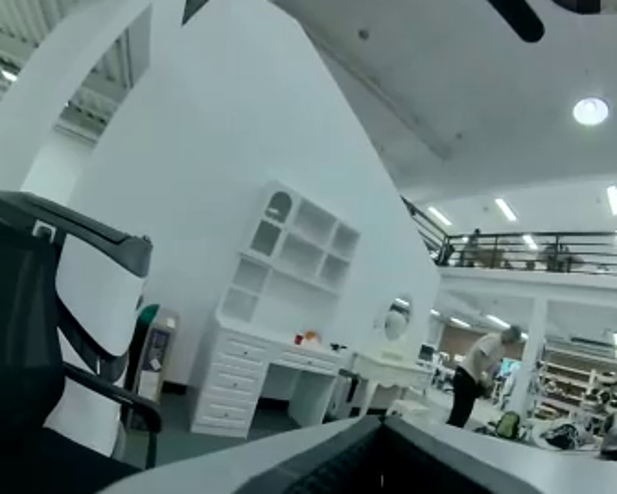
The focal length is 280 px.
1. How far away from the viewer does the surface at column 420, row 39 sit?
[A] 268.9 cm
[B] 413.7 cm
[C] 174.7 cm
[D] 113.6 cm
[B]
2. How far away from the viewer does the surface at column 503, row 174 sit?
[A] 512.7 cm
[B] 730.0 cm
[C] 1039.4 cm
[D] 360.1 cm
[A]
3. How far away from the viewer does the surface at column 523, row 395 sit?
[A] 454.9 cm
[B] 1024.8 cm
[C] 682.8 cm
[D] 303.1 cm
[D]
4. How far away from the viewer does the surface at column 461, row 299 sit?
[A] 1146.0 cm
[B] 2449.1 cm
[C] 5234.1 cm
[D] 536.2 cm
[D]
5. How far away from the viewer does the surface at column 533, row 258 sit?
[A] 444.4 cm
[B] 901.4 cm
[A]
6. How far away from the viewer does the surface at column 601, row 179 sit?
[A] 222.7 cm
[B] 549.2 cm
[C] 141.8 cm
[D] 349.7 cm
[D]
